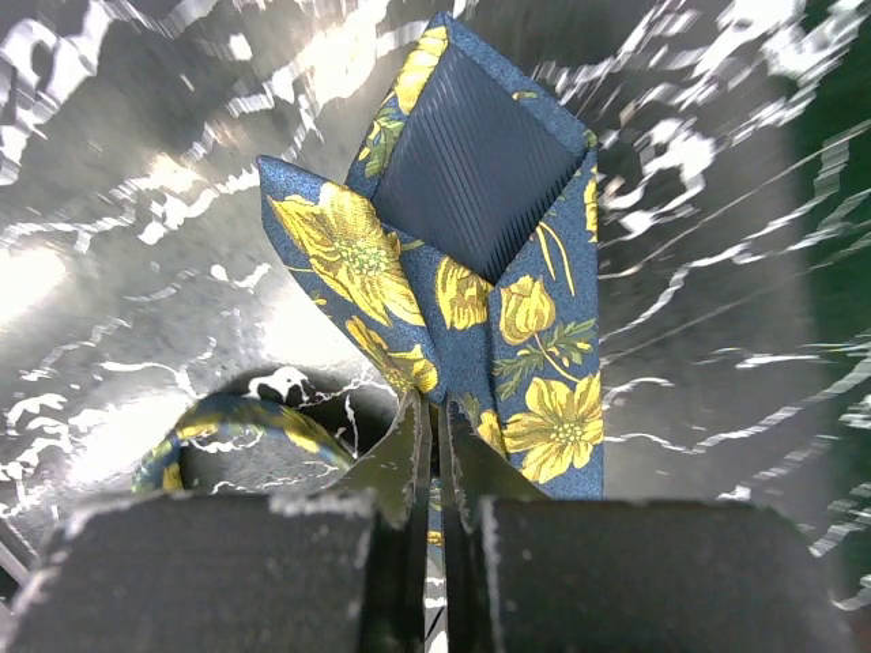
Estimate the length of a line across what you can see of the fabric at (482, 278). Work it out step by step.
Real size ≈ 7.8 cm
Endpoints: (381, 372), (595, 176)
Apparent size = √((595 - 381)² + (372 - 176)²) = 290 px
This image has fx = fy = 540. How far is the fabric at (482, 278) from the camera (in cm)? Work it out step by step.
Depth = focal length · real size / apparent size = 540 · 7.8 / 290 = 14.5 cm
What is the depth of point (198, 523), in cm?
3.3
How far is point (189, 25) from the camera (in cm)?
20.2
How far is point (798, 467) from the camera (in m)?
0.238
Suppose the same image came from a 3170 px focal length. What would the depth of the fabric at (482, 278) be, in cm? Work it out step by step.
Depth = focal length · real size / apparent size = 3170 · 7.8 / 290 = 85.3 cm
